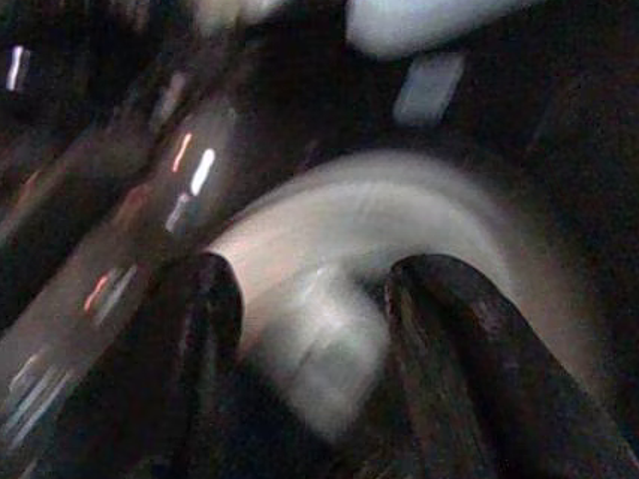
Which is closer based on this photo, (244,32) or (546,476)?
(546,476)

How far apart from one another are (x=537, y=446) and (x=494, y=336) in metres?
0.015

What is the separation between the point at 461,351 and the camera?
0.076 meters

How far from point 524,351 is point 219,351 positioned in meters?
0.041

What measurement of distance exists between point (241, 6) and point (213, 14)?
0.018 m

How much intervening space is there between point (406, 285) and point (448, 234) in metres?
0.283

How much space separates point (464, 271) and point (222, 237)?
32.0cm

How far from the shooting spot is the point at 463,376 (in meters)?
0.073

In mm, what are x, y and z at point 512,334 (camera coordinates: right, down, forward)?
(23, 12, 77)

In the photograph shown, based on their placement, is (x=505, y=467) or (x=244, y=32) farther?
(x=244, y=32)

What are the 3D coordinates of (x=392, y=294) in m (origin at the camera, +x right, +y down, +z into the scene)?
(0.012, 0.009, 0.106)

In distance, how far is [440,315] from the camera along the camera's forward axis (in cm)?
8.3

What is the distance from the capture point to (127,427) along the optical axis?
0.205 feet

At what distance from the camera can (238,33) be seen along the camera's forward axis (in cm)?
37.5

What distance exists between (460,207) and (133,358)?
0.322m

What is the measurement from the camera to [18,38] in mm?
342

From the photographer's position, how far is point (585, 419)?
0.067 metres

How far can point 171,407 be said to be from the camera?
0.065 meters

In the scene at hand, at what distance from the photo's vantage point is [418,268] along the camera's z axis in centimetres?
9.6

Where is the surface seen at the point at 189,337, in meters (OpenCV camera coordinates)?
(-0.016, 0.012, 0.074)
